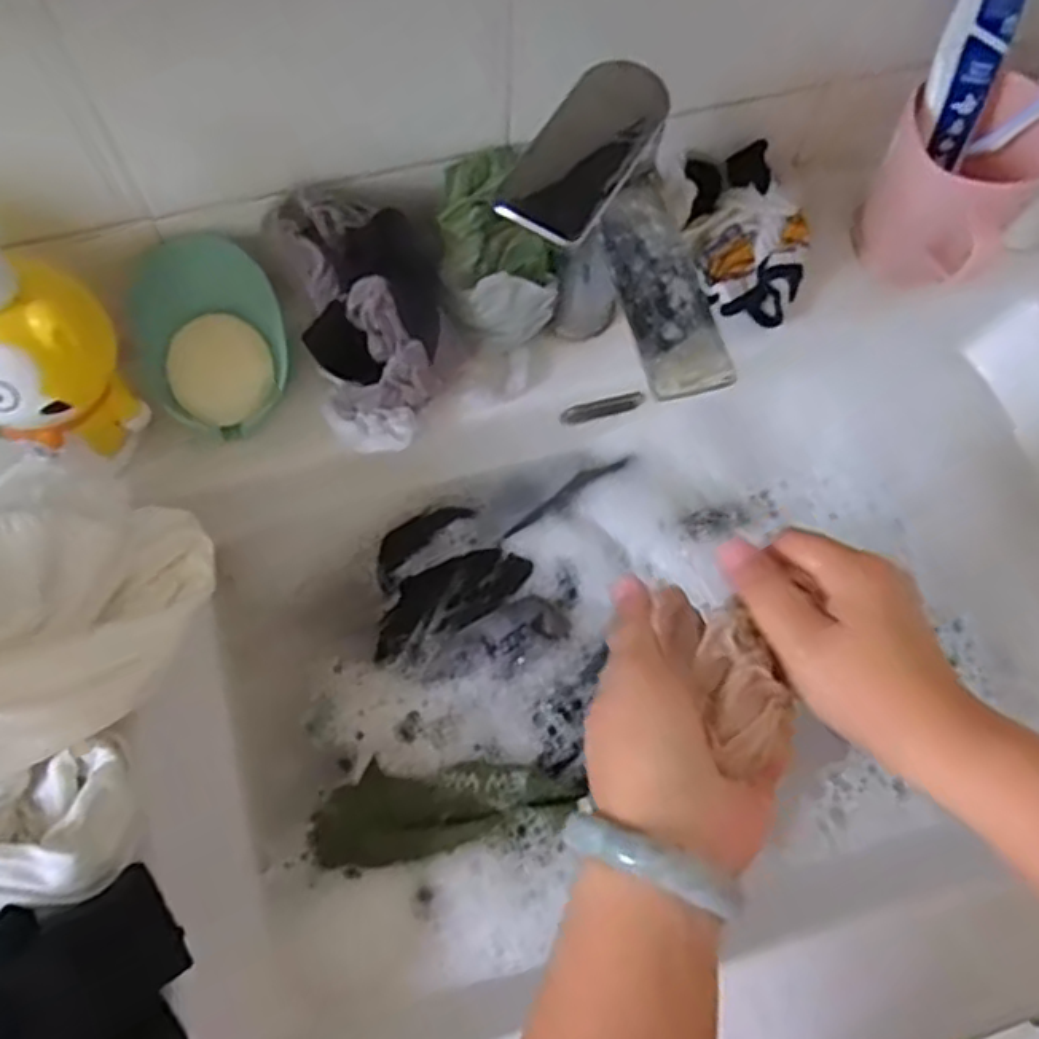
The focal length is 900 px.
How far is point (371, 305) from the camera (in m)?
0.468
